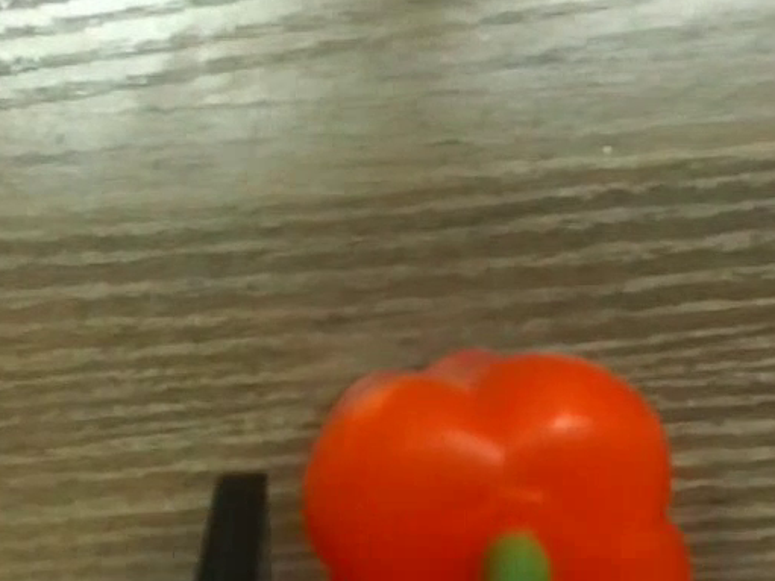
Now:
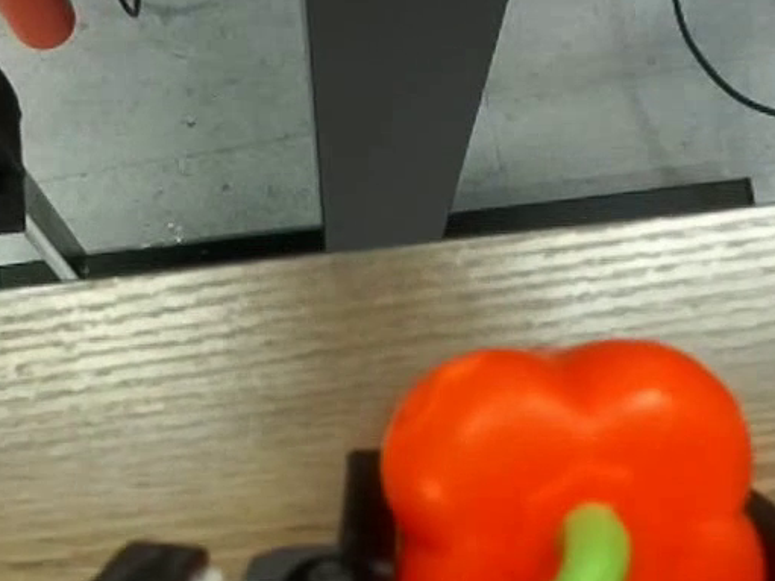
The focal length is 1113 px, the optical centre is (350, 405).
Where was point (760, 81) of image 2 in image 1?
out of view
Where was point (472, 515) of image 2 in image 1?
moved
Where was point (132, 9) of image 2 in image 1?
out of view
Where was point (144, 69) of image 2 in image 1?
out of view
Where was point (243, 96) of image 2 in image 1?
out of view
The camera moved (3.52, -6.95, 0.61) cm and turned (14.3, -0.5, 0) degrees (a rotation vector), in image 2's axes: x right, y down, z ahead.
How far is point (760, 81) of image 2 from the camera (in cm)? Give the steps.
Match in image 1: out of view, so can't triangulate
Estimated depth ≈ 91.6 cm
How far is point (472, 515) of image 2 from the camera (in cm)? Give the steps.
Match in image 1: it moved, so can't triangulate
Estimated depth ≈ 13.3 cm
